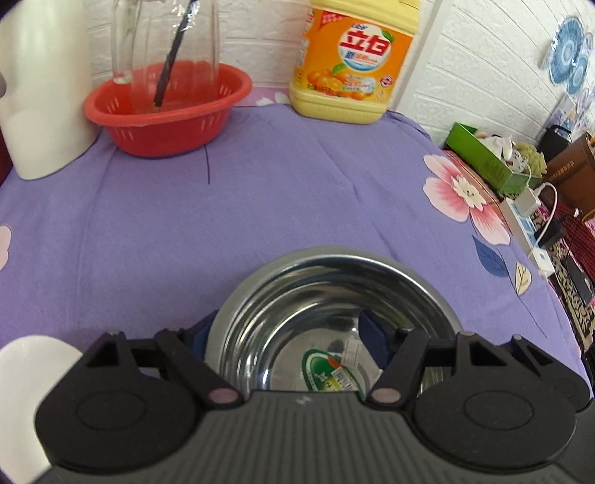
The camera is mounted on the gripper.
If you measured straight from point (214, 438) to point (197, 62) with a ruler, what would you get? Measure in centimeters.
approximately 28.8 centimeters
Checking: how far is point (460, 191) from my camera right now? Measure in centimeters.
approximately 32.5 centimeters
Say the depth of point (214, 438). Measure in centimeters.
approximately 4.4 centimeters
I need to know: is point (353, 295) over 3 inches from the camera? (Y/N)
Y
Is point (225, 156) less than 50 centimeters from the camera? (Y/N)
Y
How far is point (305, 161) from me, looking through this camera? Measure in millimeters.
approximately 281 millimeters
